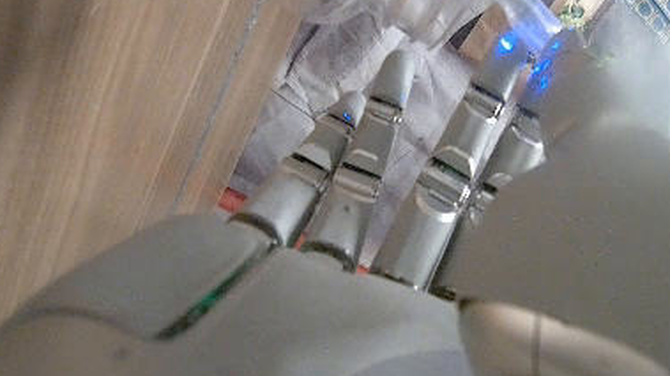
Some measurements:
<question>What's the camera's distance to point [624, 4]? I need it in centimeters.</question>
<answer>56.3 centimeters.</answer>
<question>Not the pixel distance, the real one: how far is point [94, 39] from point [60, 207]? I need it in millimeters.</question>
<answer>102 millimeters.</answer>
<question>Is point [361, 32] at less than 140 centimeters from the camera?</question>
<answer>Yes.</answer>
